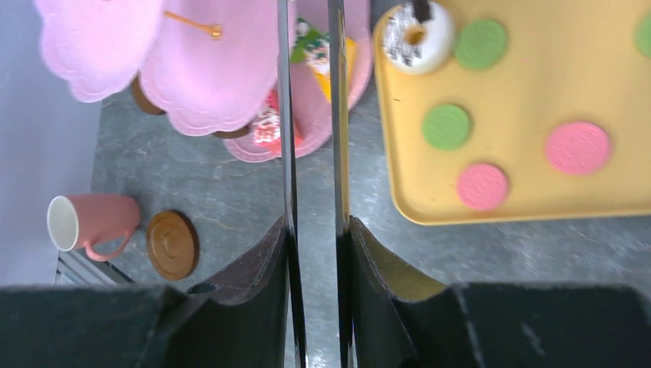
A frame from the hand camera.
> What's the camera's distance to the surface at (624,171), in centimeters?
26.4 cm
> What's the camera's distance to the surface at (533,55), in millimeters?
286 mm
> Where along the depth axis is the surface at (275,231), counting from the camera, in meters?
0.123 m
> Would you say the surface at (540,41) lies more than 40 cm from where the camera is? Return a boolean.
False
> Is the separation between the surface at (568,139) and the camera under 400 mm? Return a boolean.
True
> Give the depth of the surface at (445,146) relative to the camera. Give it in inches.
12.6 in
